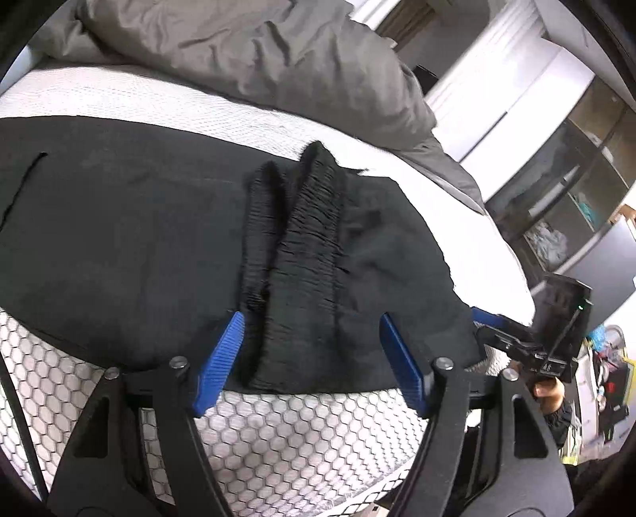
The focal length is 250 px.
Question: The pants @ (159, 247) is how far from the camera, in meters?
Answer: About 0.162 meters.

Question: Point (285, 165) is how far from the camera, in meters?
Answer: About 0.286 meters.

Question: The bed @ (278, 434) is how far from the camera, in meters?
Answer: About 0.146 meters.

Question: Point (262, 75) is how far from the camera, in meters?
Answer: About 0.380 meters.

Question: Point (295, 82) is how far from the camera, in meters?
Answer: About 0.407 meters.

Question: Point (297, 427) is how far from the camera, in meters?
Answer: About 0.156 meters.

